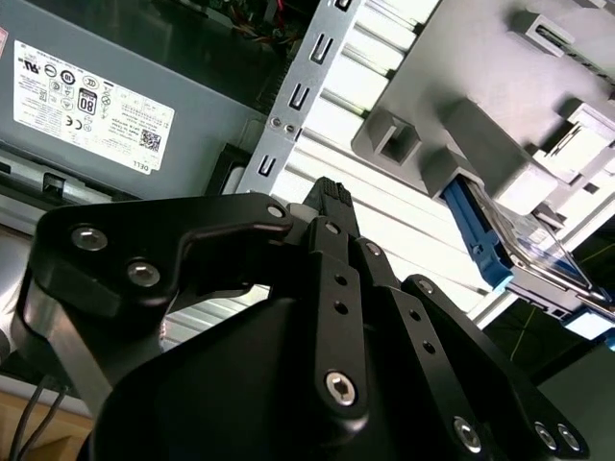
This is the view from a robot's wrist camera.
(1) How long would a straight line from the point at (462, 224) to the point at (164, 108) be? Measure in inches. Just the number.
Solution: 8.9
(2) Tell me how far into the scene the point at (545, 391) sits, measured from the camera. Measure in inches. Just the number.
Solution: 69.7
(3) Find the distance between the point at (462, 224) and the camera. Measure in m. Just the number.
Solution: 0.293
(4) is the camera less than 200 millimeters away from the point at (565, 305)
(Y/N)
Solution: N
